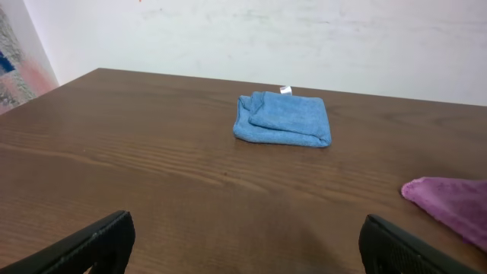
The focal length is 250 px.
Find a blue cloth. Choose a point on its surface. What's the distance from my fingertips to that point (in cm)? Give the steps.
Where the fingertips would meet: at (242, 225), depth ≈ 9.5 cm
Blue cloth: at (279, 119), depth ≈ 41.8 cm
Forward = object depth - fingertip depth = 41.8 - 9.5 = 32.3 cm
Right of the fingertips ≈ 5.8 cm
Down from the fingertips ≈ -6.5 cm
Total distance = √(forward² + right² + down²) = √(32.3² + 5.8² + (-6.5)²) = 33.5 cm
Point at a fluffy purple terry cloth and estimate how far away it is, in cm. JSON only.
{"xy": [452, 198], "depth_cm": 30.4}
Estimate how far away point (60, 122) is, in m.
0.451
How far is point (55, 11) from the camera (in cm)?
65.8
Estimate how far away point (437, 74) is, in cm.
54.8
